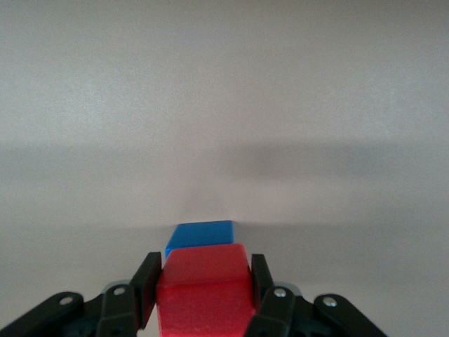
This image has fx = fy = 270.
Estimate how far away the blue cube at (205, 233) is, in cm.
21.4
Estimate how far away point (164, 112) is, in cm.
22.4
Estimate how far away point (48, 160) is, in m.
0.231
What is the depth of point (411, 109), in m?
0.221
